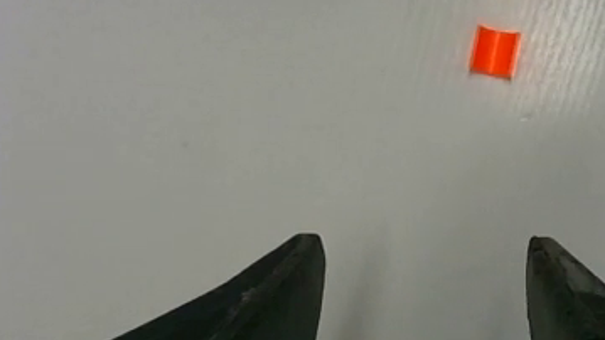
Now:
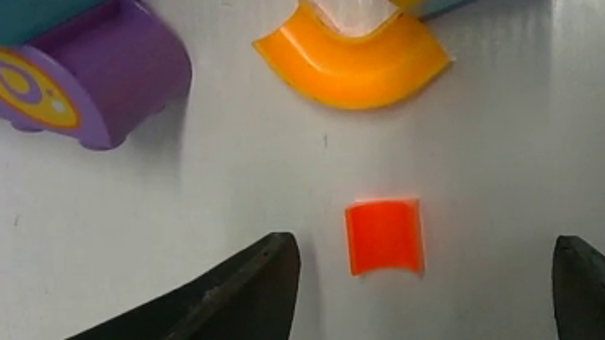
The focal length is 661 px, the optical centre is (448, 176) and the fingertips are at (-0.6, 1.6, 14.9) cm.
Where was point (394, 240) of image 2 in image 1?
[499, 57]
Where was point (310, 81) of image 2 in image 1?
out of view
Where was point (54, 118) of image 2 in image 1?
out of view
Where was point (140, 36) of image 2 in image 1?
out of view
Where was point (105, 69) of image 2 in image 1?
out of view
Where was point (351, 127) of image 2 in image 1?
out of view
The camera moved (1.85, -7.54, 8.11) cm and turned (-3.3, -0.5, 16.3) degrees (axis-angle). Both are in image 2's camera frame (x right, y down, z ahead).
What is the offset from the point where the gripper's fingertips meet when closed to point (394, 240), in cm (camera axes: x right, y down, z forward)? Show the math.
Match in image 1: (499, 57)
Lens distortion: small
Without the rotation = (499, 57) rotated by (3.3, 0.5, -16.3) degrees = (464, 7)
Shift in y = 7 − 240 = -233 px
Pixels from centre = 7 − 176 = -169 px
Depth = (focal length × move down − pixels from centre × move ahead) ÷ shift = (661 × (-7.54) − (-169) × 8.11) ÷ (-233) = (-4983.94 − (-1370.59)) ÷ (-233) = -3613.35 ÷ (-233) = 15.5 cm
Right of the camera = (x − centre x) × depth ÷ focal length = (394 − 448) × 15.5 ÷ 661 = -1.3 cm
Down from the camera = (y − centre y) × depth ÷ focal length = (240 − 176) × 15.5 ÷ 661 = 1.5 cm
From the fingertips = (right, down, depth) − fingertips = (-1.3, 1.5, 15.5) − (-0.6, 1.6, 14.9) = (-0.7, -0.1, 0.6) cm
Between the fingers? yes
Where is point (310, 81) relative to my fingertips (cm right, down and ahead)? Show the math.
Match in image 1: out of view, so can't triangulate
Estimated depth ≈ 14.7 cm
Right of the camera = (x − centre x) × depth ÷ focal length = (310 − 448) × 14.7 ÷ 661 = -3.1 cm
Down from the camera = (y − centre y) × depth ÷ focal length = (81 − 176) × 14.7 ÷ 661 = -2.1 cm
From the fingertips = (right, down, depth) − fingertips = (-3.1, -2.1, 14.7) − (-0.6, 1.6, 14.9) = (-2.5, -3.7, -0.2) cm
Between the fingers? no
